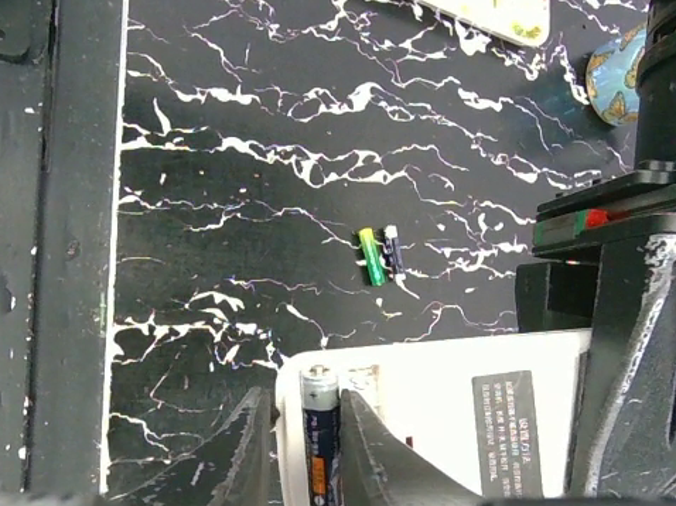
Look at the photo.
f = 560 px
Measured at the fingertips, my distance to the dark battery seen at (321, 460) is 16 mm.
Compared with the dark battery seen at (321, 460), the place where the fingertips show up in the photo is higher.
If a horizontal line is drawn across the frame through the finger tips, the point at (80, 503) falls below it.
